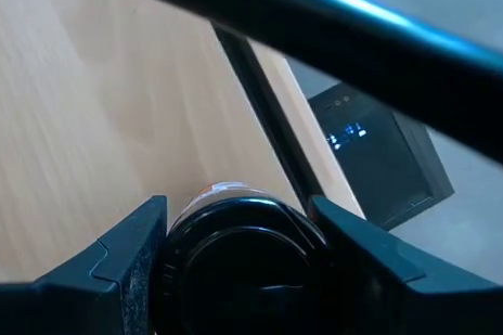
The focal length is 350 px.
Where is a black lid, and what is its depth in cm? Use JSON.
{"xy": [243, 281], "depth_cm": 7.5}
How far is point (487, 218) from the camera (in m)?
1.061
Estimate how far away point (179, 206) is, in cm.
18.3
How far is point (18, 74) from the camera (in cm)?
18.3
